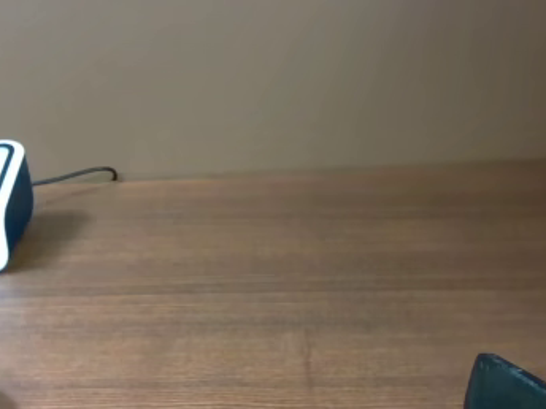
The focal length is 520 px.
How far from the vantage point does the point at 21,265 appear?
1.508ft

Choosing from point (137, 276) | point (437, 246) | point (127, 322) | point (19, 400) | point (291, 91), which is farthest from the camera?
point (291, 91)

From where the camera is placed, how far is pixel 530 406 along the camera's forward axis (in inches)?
3.21

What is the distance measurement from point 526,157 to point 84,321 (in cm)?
56.2

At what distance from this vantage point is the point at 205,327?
38.9 centimetres

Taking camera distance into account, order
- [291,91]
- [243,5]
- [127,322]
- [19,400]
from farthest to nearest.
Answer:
[291,91]
[243,5]
[127,322]
[19,400]

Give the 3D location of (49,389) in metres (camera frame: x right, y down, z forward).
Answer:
(-0.149, 0.123, 0.331)

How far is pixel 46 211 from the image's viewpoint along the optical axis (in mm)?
557

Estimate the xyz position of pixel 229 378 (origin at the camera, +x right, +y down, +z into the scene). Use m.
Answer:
(-0.030, 0.115, 0.344)

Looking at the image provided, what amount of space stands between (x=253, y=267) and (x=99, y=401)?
0.181m

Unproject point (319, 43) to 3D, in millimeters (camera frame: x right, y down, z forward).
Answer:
(51, -181, 580)

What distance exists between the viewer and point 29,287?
0.430 metres

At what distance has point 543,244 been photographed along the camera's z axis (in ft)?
1.620

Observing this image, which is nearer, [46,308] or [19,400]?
[19,400]

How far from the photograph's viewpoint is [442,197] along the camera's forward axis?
583 mm

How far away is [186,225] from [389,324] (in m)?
0.229

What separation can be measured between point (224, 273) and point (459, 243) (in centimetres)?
21.9

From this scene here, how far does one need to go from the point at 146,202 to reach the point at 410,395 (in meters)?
0.353

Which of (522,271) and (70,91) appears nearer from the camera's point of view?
(522,271)

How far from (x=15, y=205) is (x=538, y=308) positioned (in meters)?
0.457

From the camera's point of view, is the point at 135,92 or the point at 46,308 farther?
the point at 135,92

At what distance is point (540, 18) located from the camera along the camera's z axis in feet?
1.949

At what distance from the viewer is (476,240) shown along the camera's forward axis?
19.75 inches
